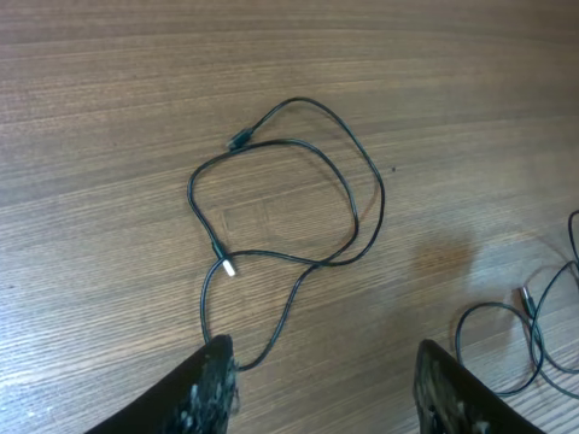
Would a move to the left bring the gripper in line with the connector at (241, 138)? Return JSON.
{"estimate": true}
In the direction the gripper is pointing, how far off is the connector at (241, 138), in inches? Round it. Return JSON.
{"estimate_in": 11}
